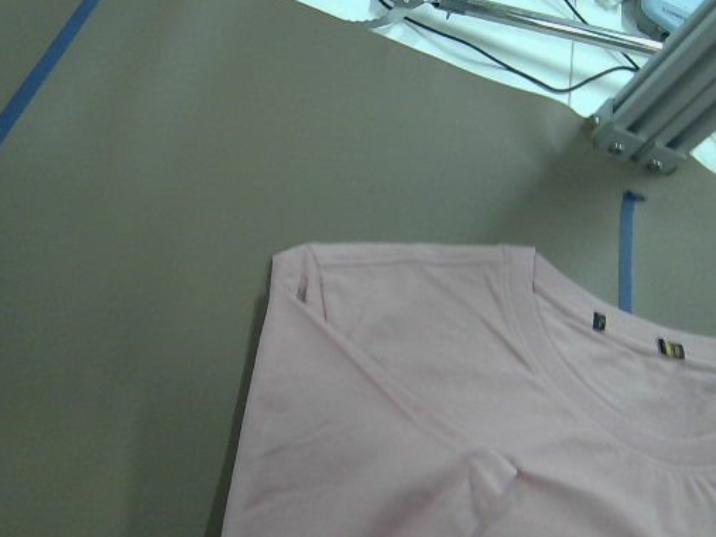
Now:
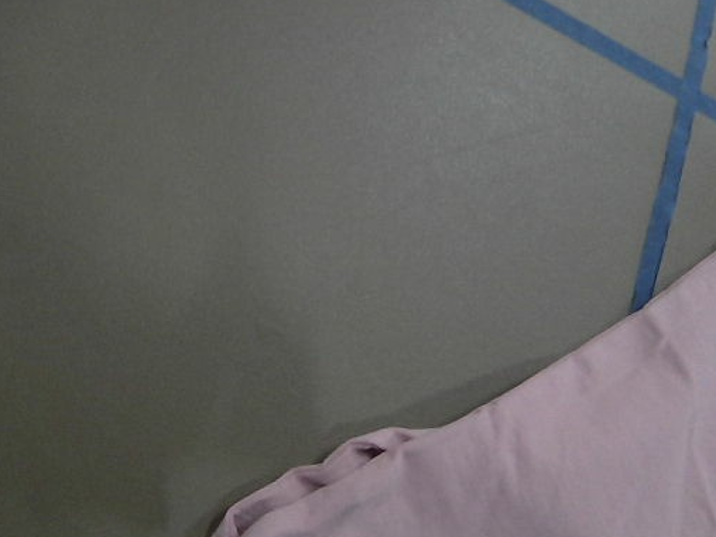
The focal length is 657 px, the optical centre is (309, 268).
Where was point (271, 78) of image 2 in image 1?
out of view
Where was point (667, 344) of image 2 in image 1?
out of view
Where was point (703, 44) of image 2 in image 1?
out of view
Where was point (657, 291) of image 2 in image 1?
out of view
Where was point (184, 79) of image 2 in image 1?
out of view
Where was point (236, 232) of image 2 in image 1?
out of view
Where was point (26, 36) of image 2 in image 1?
out of view
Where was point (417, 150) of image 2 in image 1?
out of view
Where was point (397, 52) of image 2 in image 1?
out of view
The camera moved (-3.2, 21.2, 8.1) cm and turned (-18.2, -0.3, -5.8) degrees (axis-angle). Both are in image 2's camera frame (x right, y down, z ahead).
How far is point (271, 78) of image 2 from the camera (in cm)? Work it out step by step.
In image 1: out of view, so can't triangulate
Estimated depth ≈ 22.3 cm
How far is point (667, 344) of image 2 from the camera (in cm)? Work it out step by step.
In image 1: out of view, so can't triangulate
Estimated depth ≈ 25.1 cm
